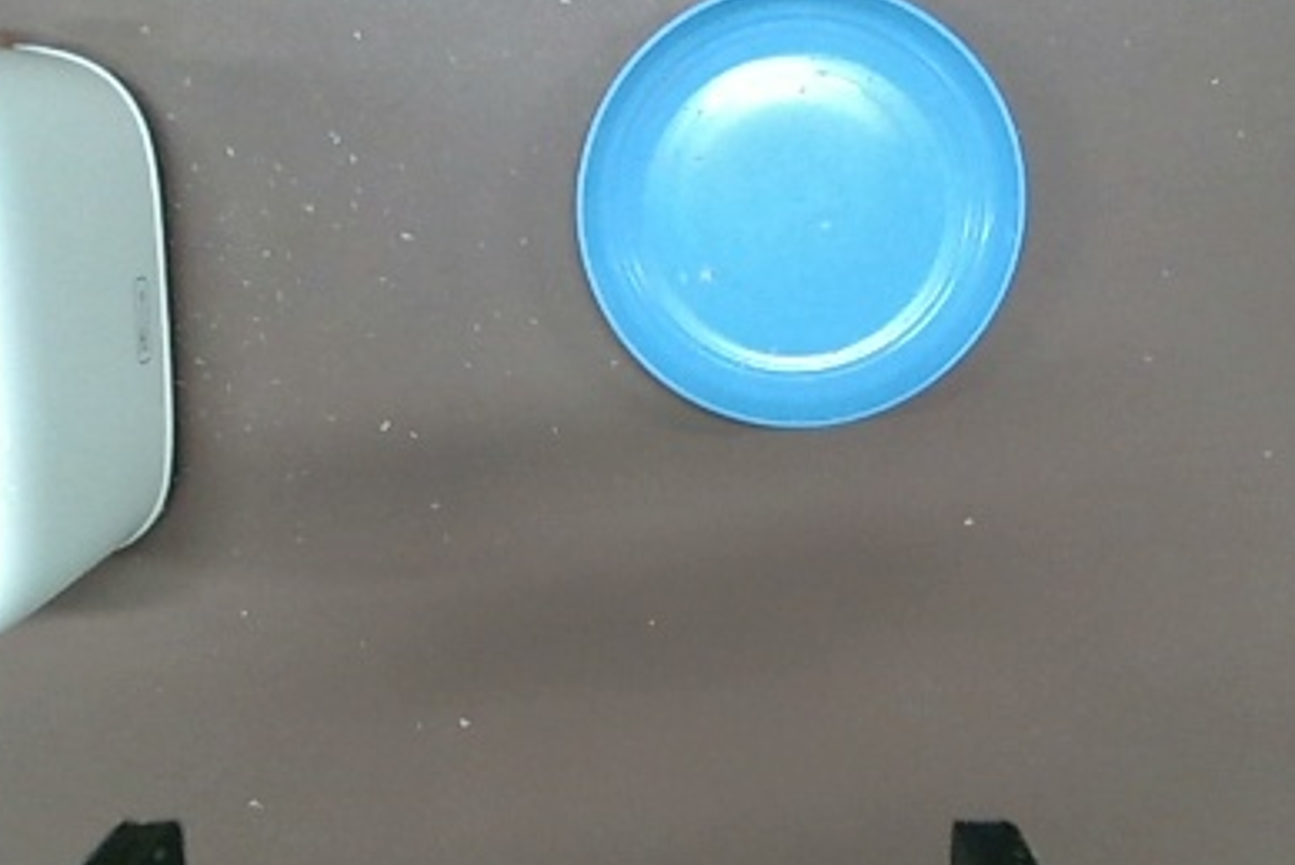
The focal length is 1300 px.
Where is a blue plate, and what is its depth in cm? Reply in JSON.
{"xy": [802, 202], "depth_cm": 59.0}
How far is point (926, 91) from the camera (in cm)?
57.7
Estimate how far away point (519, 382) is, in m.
0.610
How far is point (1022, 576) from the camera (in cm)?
63.1
